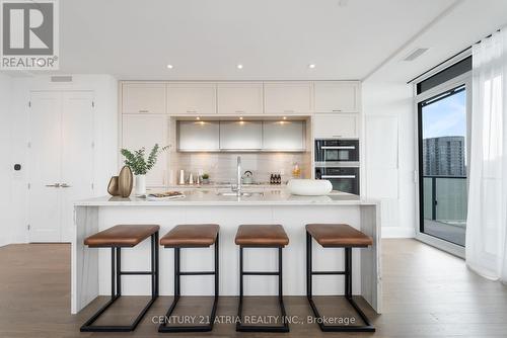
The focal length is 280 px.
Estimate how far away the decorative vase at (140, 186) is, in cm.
262.9
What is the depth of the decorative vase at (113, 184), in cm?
253.1
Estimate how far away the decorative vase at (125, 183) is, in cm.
246.3
